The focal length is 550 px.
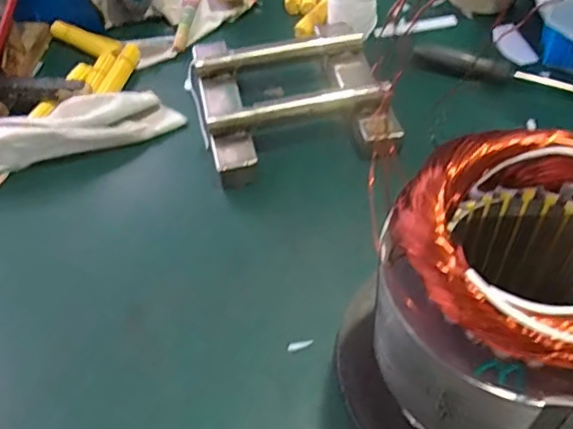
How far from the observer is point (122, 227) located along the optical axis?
48.9 centimetres

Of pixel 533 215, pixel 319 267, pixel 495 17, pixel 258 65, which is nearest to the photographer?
pixel 533 215

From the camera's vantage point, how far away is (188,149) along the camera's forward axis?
0.559 m

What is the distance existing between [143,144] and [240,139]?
11.1 centimetres

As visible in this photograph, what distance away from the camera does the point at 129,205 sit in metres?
0.510

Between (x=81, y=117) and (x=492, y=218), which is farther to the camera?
(x=81, y=117)

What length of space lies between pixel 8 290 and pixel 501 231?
375mm

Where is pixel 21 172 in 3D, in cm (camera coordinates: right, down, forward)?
(-25.7, -4.1, 53.7)

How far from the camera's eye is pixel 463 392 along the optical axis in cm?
27.0

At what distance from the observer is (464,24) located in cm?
65.1

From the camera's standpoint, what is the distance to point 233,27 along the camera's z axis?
69.3 centimetres

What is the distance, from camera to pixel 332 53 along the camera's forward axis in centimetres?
59.4

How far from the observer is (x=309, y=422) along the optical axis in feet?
1.215

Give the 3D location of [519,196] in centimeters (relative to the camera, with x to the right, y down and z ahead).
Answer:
(13.3, -1.1, 31.6)

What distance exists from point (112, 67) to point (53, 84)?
0.069 meters

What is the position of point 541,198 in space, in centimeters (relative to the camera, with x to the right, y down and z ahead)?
(14.4, -0.9, 31.3)

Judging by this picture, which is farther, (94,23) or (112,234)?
(94,23)

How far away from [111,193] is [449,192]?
1.132ft

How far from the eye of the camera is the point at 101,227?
48.9cm

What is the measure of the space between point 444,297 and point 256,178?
0.288 m

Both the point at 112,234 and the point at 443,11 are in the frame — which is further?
the point at 443,11

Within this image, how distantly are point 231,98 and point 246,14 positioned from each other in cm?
19.4

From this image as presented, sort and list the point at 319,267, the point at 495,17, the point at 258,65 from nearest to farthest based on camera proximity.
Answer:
1. the point at 319,267
2. the point at 258,65
3. the point at 495,17
